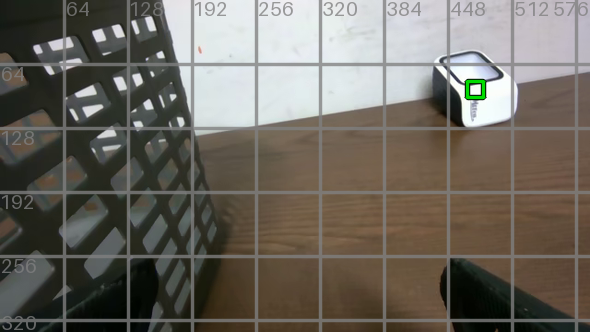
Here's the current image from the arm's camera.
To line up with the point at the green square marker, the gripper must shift right.
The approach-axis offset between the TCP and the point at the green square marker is 357 mm.
